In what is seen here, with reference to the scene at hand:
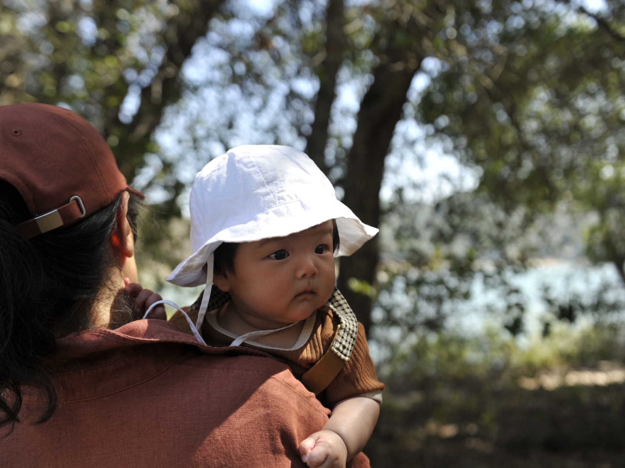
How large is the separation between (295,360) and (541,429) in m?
5.60

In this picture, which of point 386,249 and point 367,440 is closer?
point 367,440

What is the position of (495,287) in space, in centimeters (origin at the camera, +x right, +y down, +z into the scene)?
(128, 38, 398)

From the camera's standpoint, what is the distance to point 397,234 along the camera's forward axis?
5.19 metres

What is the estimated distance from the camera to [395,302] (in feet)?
15.7

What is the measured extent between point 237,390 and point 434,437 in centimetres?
565

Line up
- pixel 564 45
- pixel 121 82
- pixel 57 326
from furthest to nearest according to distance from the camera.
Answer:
pixel 564 45
pixel 121 82
pixel 57 326

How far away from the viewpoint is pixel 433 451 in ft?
19.1

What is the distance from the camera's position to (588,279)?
24.5 feet

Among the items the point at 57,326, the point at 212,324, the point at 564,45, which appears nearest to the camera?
the point at 57,326

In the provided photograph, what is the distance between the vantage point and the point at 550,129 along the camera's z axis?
516 cm

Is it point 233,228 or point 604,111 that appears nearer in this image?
point 233,228

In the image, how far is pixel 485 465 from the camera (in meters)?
5.47

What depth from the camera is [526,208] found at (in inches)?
225

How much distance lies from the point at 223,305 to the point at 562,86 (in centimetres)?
438

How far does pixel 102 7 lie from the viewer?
4.20m

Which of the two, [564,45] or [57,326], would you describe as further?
[564,45]

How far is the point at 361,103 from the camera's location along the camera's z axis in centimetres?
422

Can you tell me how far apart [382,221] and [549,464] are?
9.29 feet

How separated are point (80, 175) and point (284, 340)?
624 mm

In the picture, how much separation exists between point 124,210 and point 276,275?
1.32ft

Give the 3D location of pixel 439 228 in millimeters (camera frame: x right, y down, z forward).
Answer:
(1156, -48, 5135)

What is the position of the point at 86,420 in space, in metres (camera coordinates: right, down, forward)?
(-0.44, 0.36, 1.07)
